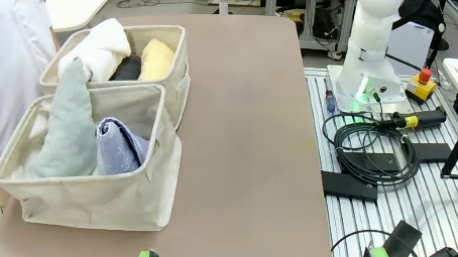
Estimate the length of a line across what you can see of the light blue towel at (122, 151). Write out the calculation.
Real size ≈ 7.0 cm
Edges: (122, 122), (122, 172)
Apparent size = 172 - 122 = 50 px
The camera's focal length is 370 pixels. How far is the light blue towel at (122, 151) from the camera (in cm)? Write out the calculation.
Distance = focal length · real size / apparent size = 370 · 7.0 / 50 = 51.8 cm
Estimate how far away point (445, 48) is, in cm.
292.0
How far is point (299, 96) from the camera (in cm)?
83.0
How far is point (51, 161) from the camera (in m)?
0.57
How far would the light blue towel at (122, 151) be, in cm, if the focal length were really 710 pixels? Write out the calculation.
Distance = focal length · real size / apparent size = 710 · 7.0 / 50 = 99.4 cm
